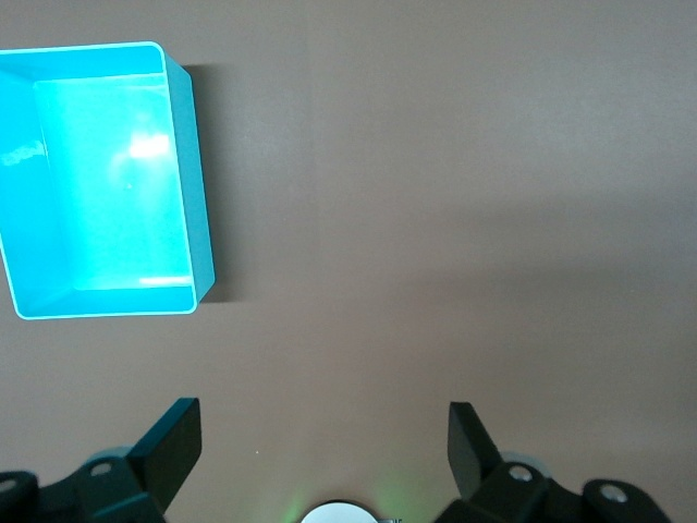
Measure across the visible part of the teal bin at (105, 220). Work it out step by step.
True span: about 32.5 cm
Edges: (96, 45), (109, 315)
Apparent span = sqrt((109 - 96)^2 + (315 - 45)^2) = 270 px
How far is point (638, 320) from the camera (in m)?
0.631
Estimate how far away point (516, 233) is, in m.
0.605
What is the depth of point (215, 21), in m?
0.549
